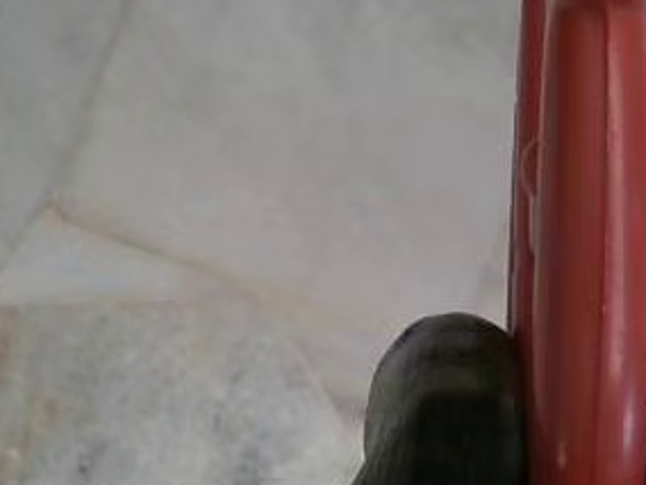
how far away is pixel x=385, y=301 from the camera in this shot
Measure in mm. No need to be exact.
654
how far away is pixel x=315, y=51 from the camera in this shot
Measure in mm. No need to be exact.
669
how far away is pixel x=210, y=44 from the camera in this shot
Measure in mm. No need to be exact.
689
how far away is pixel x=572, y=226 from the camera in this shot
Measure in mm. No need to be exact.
59
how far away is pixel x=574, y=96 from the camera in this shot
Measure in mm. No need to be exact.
60
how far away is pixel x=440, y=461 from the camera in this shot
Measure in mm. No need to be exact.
60
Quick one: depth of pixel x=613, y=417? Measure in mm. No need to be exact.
57
